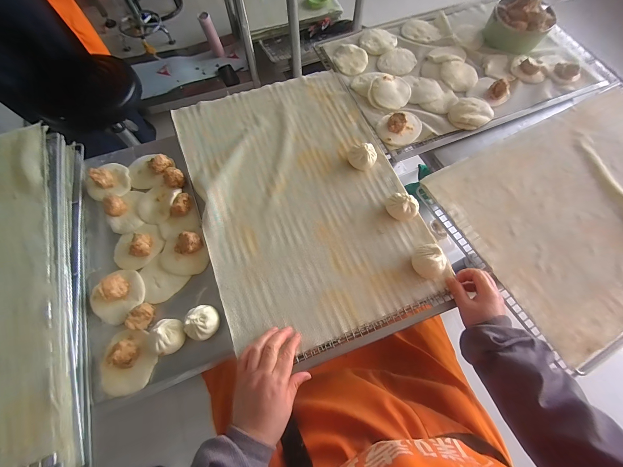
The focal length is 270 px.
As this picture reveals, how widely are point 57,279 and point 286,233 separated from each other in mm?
374

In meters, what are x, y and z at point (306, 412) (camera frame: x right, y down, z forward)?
(-0.008, 0.268, 0.397)

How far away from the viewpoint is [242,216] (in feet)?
1.678

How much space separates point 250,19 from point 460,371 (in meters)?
2.235

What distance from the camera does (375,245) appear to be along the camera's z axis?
493mm

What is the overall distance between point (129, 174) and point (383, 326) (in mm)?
582

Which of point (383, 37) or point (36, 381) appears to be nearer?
point (36, 381)

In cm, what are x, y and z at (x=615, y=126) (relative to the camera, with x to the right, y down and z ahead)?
(68.5, -24.0, 59.9)

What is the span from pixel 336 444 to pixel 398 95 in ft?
2.229

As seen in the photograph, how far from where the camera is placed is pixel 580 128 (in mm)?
605

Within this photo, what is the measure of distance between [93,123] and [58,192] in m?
0.685

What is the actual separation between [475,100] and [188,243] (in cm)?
69.1

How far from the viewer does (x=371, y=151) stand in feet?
1.741

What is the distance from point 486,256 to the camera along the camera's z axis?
48.6 centimetres

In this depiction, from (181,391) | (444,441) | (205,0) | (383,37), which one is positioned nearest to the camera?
(444,441)

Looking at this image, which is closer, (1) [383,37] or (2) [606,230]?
(2) [606,230]

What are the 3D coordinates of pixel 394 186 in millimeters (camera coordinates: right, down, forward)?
(169, -96, 539)

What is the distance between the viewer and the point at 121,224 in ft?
1.682

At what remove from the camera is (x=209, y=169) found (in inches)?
21.15

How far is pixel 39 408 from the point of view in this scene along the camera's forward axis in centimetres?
35.4

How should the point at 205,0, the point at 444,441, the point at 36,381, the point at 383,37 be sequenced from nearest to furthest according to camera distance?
the point at 444,441, the point at 36,381, the point at 383,37, the point at 205,0

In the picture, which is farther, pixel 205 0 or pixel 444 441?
pixel 205 0

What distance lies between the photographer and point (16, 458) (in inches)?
13.02
